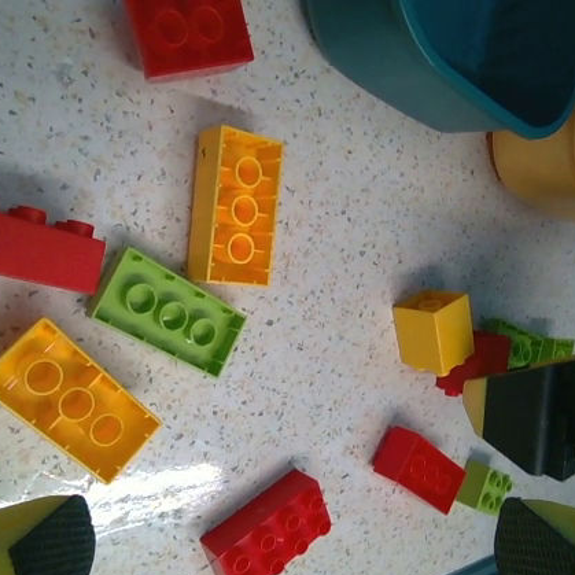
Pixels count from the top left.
<question>What about the red oblong lego, within 8.4 cm of the jaw tips? (yes/no)</question>
<answer>no</answer>
